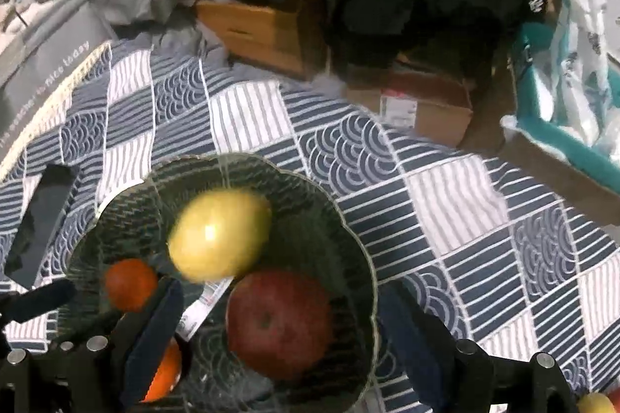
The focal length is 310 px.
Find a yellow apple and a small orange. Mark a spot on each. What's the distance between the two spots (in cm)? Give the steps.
Yellow apple: at (219, 235), depth ≈ 20.0 cm
Small orange: at (131, 280), depth ≈ 21.1 cm
Gap across the image ≈ 8.3 cm
Depth gap = 21.1 − 20.0 = 1.1 cm
Distance = √(gap across the image² + depth gap²) = √(8.3² + 1.1²) = 8.4 cm
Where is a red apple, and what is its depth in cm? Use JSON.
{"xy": [280, 331], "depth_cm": 16.0}
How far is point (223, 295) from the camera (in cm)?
23.4
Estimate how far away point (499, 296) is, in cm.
17.9
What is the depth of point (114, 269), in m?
0.21
